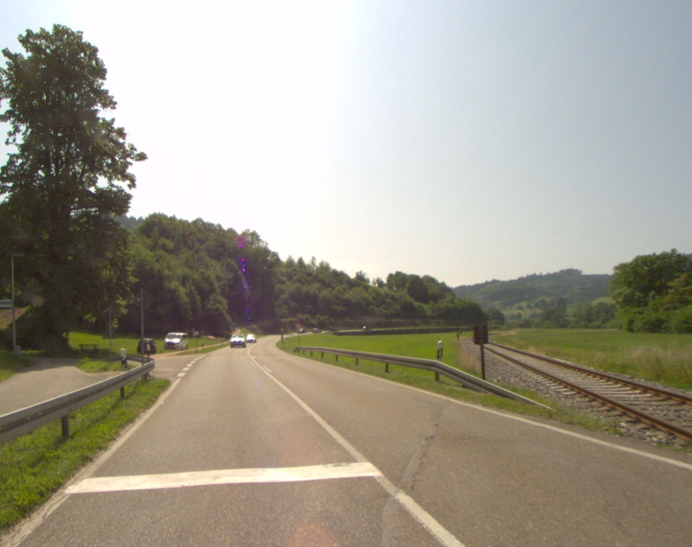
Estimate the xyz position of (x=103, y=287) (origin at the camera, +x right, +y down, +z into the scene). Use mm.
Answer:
(-21315, 1004, 35285)

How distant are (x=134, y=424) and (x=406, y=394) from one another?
22.2 feet

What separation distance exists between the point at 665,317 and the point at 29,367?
10186 cm

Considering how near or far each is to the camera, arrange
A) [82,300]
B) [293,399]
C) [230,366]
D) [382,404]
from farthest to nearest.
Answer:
[82,300]
[230,366]
[293,399]
[382,404]

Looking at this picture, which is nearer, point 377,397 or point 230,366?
point 377,397

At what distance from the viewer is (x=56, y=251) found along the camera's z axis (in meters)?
34.7

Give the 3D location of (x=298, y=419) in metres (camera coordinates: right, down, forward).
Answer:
(-0.96, 2.80, 8.22)

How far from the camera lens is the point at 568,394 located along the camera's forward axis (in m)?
13.3

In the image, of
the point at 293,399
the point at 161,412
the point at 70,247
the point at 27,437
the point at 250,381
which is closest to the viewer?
the point at 27,437

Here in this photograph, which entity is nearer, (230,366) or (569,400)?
(569,400)

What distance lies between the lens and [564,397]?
12779 mm

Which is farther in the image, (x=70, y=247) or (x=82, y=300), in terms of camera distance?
(x=82, y=300)

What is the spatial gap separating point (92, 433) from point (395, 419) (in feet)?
17.9

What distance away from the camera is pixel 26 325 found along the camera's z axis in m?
39.5

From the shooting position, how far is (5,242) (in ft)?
91.8

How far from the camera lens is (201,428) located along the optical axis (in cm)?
750

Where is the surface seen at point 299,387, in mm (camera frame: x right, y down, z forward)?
(-1528, 3492, 13254)

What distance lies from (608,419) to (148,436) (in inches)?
351

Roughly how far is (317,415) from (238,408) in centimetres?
211

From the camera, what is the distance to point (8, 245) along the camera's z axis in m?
28.0

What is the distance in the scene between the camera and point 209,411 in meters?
9.21

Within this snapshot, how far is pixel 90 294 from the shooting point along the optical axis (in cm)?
3140

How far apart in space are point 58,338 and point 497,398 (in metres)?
36.7
